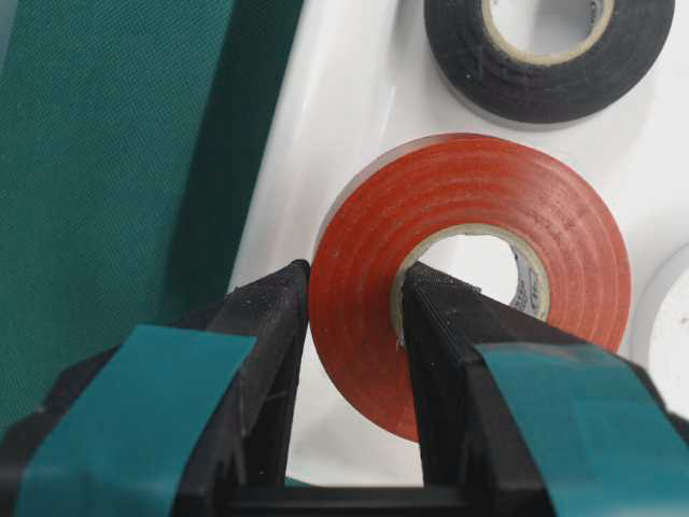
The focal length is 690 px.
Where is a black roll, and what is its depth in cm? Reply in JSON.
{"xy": [544, 91], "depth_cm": 20.2}
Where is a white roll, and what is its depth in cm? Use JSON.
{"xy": [661, 318], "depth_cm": 20.0}
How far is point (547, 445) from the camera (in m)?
0.069
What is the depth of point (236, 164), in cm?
22.3
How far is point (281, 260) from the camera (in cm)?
18.7
